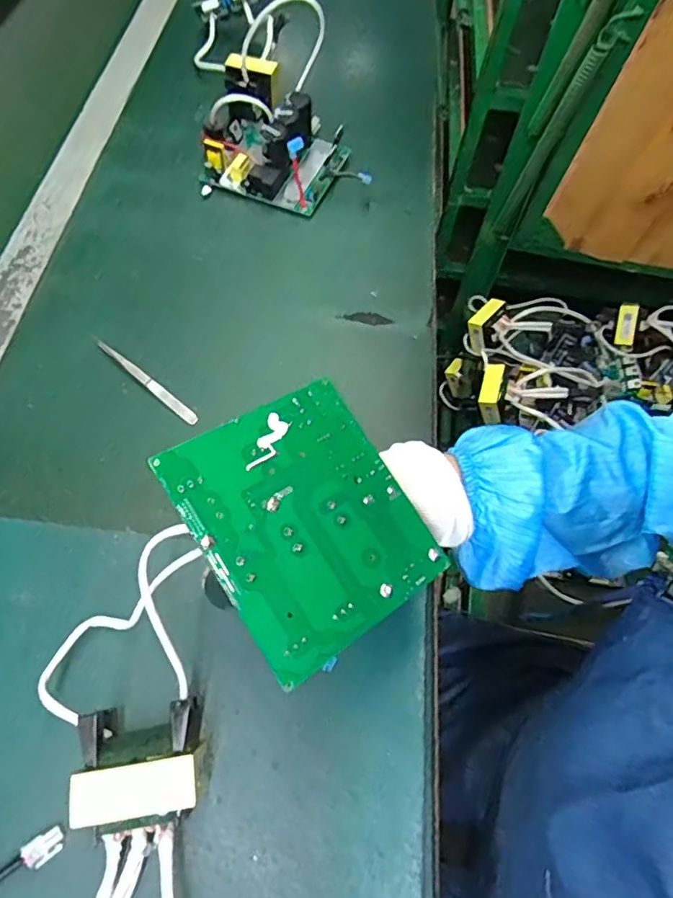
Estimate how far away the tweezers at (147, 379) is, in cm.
49.1
